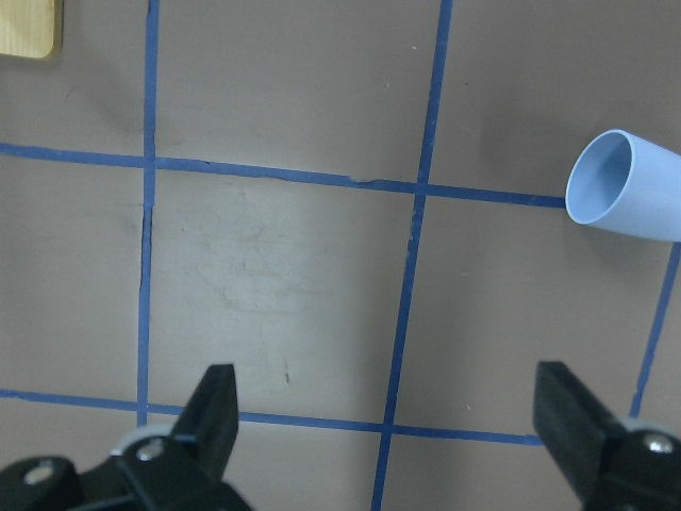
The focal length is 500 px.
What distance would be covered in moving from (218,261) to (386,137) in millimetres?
187

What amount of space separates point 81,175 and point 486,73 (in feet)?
1.19

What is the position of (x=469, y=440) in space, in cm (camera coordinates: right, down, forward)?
(12.0, 18.5, 49.4)

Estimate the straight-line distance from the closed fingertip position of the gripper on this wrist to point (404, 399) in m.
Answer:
0.34

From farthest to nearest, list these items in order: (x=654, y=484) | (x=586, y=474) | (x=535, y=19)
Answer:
(x=535, y=19)
(x=586, y=474)
(x=654, y=484)

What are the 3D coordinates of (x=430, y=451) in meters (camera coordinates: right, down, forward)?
(0.081, 0.198, 0.497)

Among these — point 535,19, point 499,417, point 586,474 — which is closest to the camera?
point 586,474

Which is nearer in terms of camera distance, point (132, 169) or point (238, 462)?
point (132, 169)

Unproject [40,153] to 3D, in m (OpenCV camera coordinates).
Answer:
(-0.269, -0.087, 0.433)

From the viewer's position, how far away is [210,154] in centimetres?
43.4

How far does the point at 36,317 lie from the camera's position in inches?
18.26

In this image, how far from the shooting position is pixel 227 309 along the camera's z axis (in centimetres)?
46.4

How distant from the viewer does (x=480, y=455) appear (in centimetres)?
49.8

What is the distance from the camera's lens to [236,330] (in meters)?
0.47

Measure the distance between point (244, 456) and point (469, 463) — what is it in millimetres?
226

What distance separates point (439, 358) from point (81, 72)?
40.6 cm

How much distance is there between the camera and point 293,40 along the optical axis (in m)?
0.42

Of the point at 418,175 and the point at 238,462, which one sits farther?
the point at 238,462

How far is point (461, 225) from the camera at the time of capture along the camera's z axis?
0.45 meters

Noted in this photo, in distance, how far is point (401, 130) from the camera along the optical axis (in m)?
0.43

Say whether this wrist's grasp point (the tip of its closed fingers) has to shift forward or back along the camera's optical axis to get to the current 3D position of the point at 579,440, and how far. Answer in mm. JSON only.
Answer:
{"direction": "back", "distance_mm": 43}

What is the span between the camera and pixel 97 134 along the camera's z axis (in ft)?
1.41

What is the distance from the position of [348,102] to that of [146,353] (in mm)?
299

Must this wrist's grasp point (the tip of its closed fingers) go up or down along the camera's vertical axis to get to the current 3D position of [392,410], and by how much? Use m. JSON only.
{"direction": "down", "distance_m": 0.114}

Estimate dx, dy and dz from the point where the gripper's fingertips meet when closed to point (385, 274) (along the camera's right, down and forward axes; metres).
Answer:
(0.022, -0.020, 0.299)

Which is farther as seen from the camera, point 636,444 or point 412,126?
point 412,126

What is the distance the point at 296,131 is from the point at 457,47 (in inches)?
6.01
